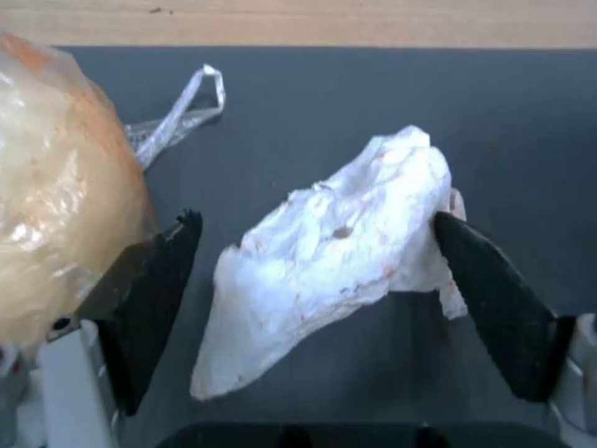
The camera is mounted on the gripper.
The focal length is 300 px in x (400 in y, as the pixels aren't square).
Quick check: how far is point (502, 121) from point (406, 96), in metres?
0.052 metres
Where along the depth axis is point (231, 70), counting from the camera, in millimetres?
165 millimetres
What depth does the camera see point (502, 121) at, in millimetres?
162 millimetres
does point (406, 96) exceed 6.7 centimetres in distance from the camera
Yes
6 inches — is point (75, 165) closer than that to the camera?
Yes
